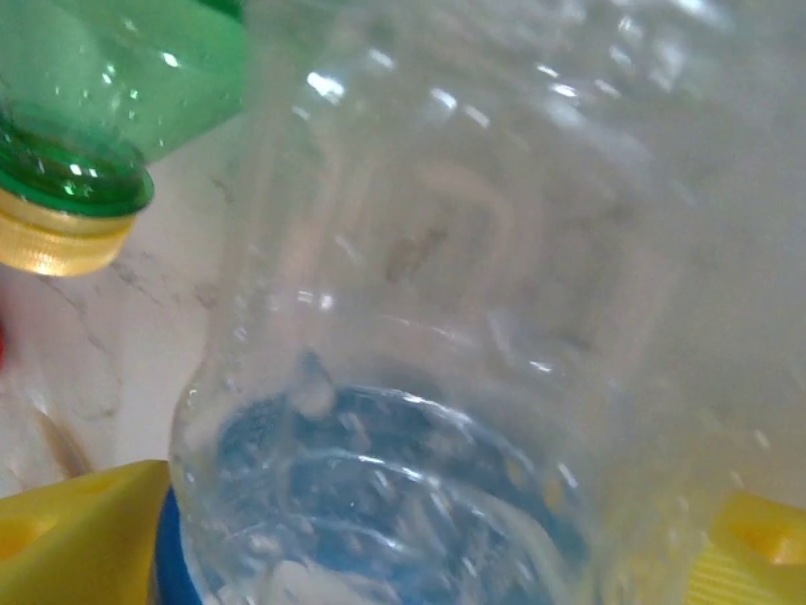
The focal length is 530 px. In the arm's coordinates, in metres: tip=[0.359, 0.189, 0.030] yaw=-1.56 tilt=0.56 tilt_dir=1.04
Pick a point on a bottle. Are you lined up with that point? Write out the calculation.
Bottle: at (72, 132)
Where the gripper would land: (430, 455)
Error right in the picture ≈ -0.049 m
Error up in the picture ≈ 0.063 m
Picture right, in the arm's axes = (cos(yaw), sin(yaw)) = (cos(-1.56), sin(-1.56)) = (0.011, -1.000)
Picture up, in the arm's axes = (-sin(yaw), cos(yaw)) = (1.000, 0.011)
Move = error right × picture right + error up × picture up = -0.049 × (0.011, -1.000) + 0.063 × (1.000, 0.011) = (0.062, 0.050) m
New position = tip + move = (0.359, 0.189) + (0.062, 0.050) = (0.421, 0.239) m
Distance to move = √(0.062² + 0.050²) = 0.080 m
Lined up (within 0.02 m)? 0.080 ≥ 0.02, so no
